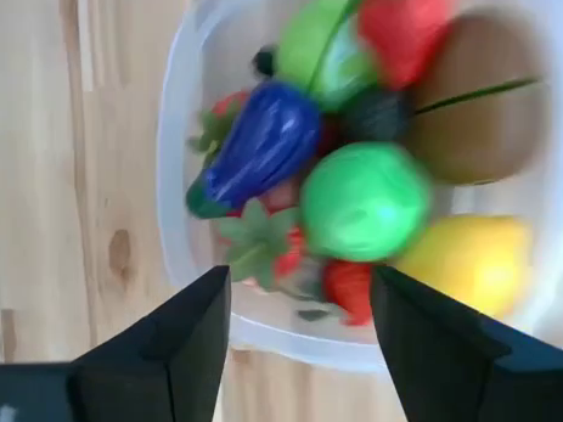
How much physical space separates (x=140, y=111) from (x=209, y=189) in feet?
0.345

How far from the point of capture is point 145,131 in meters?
0.234

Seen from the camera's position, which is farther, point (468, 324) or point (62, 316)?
point (62, 316)

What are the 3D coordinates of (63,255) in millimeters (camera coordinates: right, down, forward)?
(-144, 30, 255)

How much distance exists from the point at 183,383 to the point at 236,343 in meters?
0.158

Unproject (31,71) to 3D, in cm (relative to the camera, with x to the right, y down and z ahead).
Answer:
(-17.1, -9.5, 26.2)

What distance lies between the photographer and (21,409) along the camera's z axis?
3.5cm

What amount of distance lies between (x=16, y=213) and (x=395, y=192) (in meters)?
0.258

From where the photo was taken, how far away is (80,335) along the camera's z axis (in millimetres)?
251

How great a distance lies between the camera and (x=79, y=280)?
0.251 metres

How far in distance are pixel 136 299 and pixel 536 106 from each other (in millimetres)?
220

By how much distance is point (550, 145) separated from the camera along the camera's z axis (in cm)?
16.8

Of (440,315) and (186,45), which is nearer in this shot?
(440,315)

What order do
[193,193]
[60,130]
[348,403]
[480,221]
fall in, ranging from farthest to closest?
1. [60,130]
2. [348,403]
3. [193,193]
4. [480,221]

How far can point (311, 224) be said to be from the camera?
6.34 inches

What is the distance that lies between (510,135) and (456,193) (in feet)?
0.169

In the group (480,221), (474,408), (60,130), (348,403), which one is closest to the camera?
(474,408)

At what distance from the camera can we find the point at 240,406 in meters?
0.218

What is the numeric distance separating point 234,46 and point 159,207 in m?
0.100

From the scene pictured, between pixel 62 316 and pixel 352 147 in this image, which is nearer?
pixel 352 147

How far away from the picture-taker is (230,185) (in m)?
0.159

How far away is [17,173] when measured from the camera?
267 millimetres

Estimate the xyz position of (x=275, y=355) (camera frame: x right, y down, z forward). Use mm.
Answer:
(-3, 77, 210)
